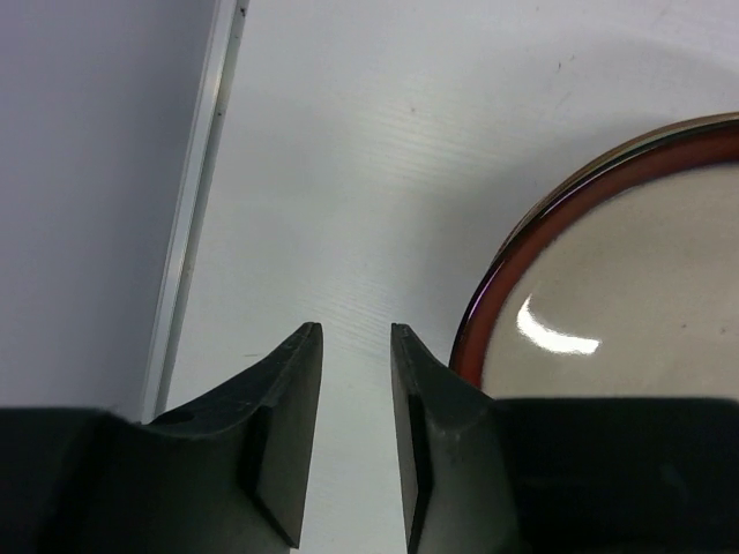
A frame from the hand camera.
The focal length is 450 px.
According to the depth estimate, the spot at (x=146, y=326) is 0.320 m from the camera.
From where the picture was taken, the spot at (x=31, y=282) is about 0.233 m away.
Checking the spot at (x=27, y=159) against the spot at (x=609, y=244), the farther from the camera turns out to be the spot at (x=27, y=159).
